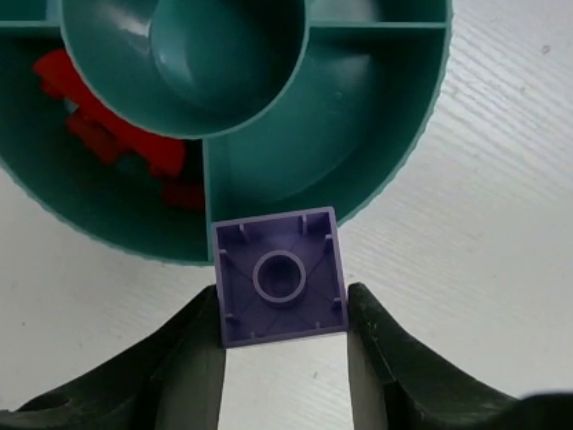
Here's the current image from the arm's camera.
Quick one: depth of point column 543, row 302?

283 millimeters

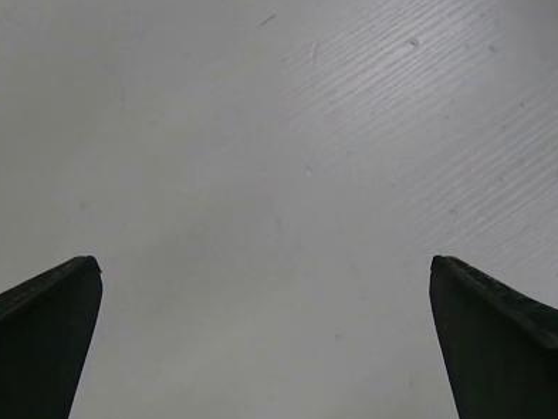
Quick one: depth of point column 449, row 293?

132 millimeters

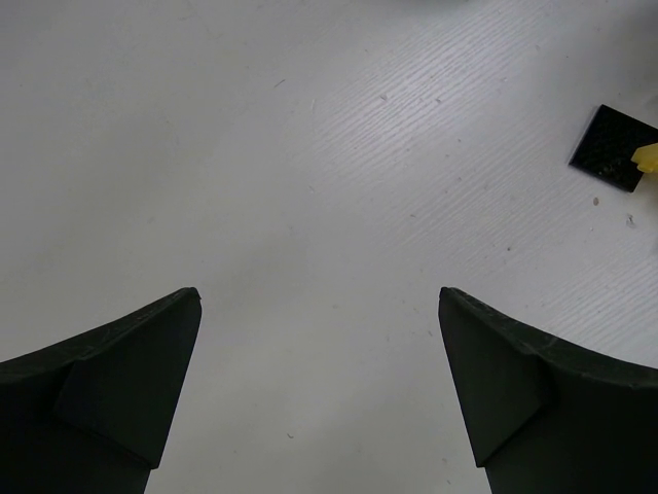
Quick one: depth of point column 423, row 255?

300 millimeters

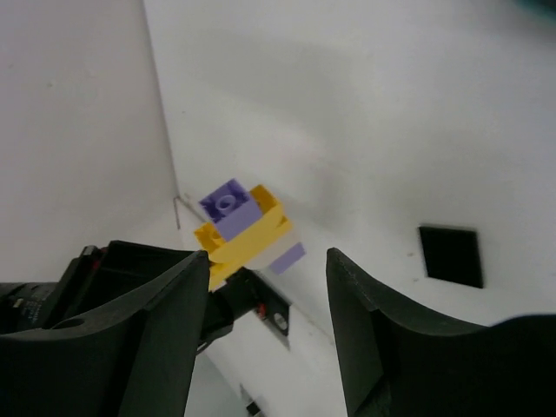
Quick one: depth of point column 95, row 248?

262 millimeters

